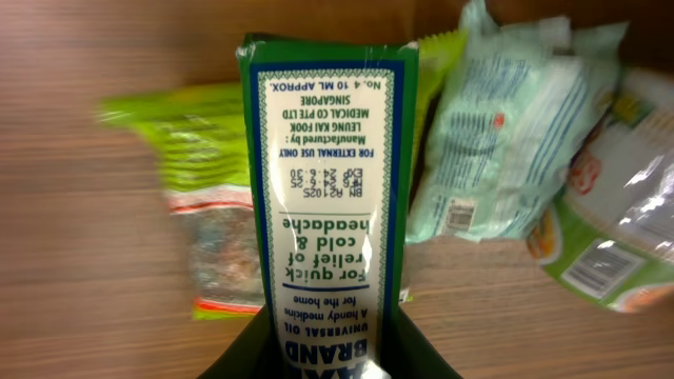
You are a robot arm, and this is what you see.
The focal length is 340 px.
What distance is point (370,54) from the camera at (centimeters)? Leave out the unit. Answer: 6.0
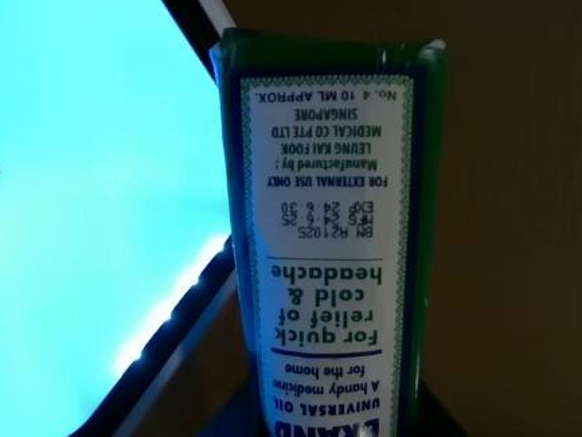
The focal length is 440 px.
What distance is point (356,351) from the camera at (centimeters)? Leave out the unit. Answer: 6.1
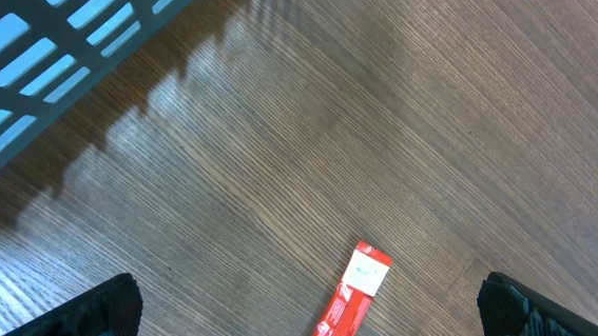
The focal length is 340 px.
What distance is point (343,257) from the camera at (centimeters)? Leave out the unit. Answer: 25.9
